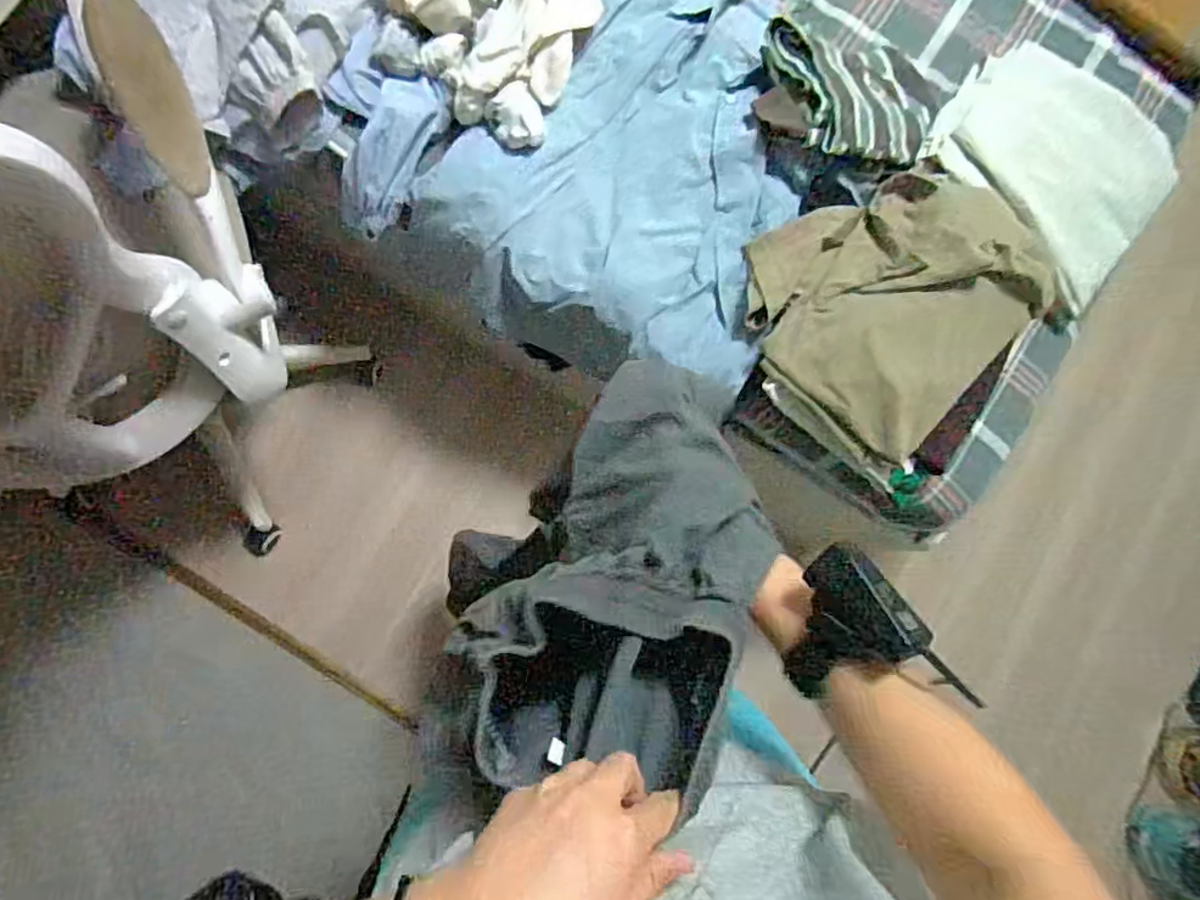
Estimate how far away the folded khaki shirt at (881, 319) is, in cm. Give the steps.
Opposite edges: (993, 191), (782, 411)
True size ~ 36.0 cm
Size in pixels = sqrt((993 - 782)**2 + (411 - 191)**2) = 305 px
Focal length ~ 690 px
Distance from the camera = focal length * true size / size in pixels = 690 * 36.0 / 305 = 81.4 cm
